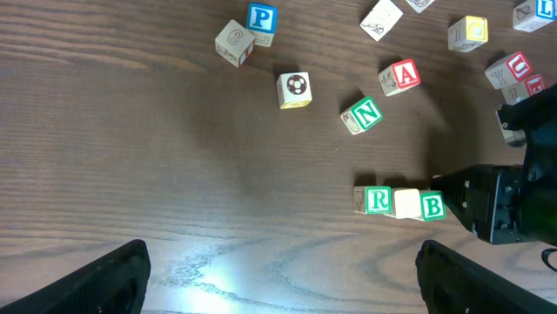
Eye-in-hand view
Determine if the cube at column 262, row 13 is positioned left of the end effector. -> Yep.
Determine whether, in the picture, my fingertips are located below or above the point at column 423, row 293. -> Above.
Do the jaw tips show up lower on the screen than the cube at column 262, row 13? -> Yep.
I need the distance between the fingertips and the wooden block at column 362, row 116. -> 0.241 meters.
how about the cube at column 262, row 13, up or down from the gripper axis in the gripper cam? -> Up.
